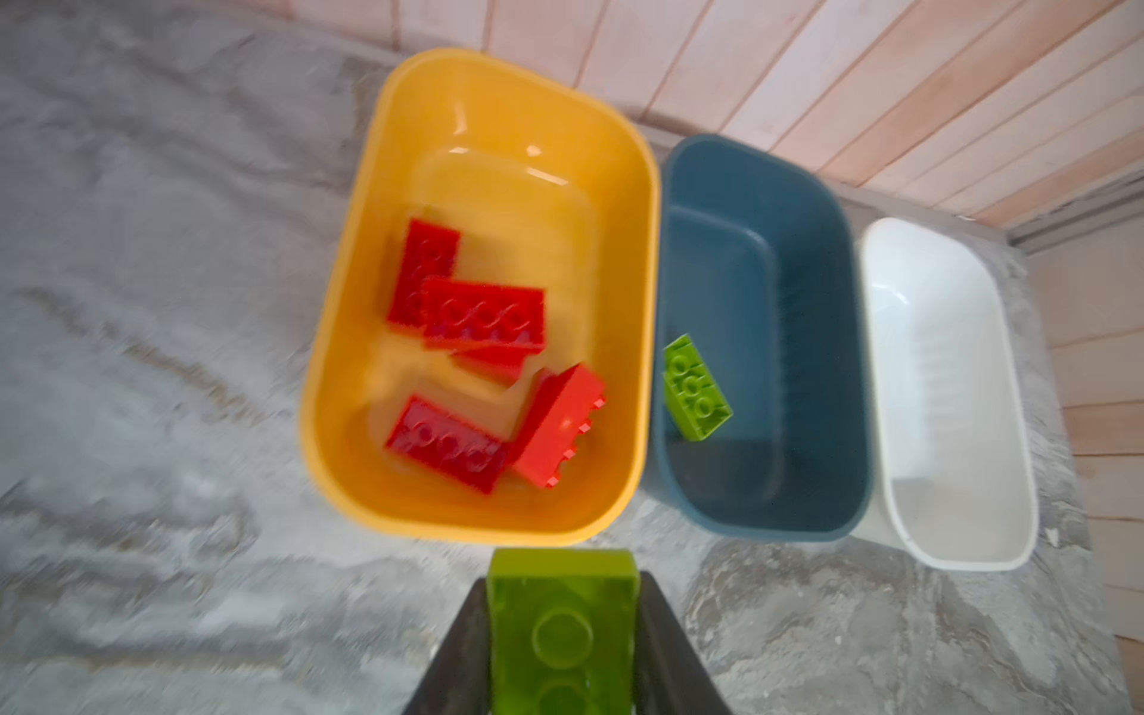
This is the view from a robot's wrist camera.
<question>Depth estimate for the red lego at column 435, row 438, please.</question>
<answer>About 21.9 centimeters</answer>
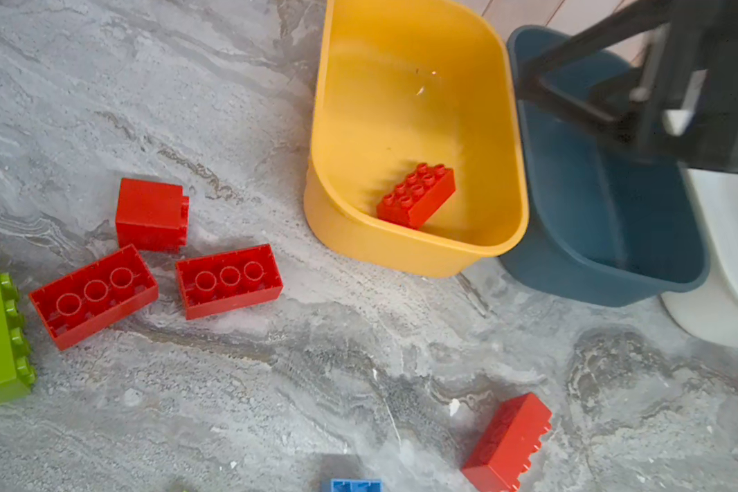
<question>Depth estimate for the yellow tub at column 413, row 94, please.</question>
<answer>About 44.3 centimeters</answer>
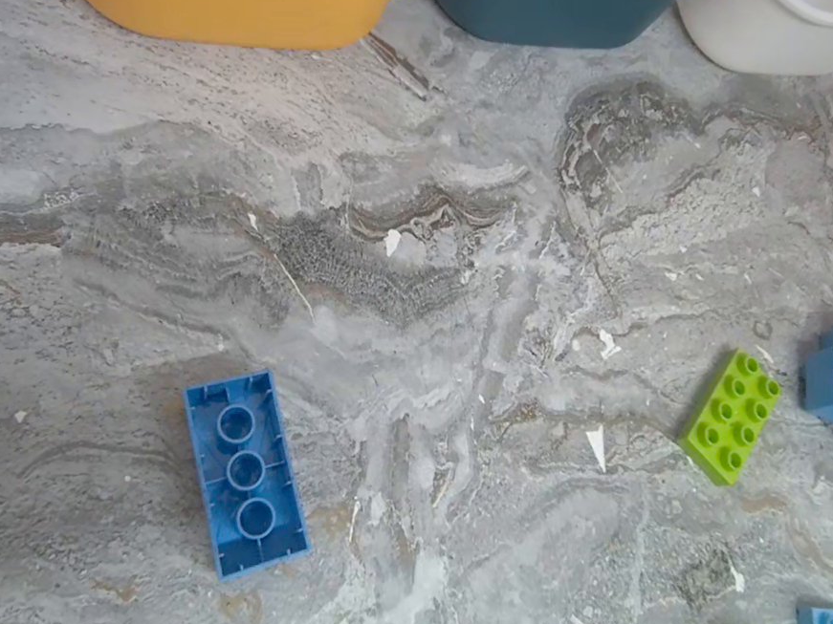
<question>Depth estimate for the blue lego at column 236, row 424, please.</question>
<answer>About 23.5 centimeters</answer>
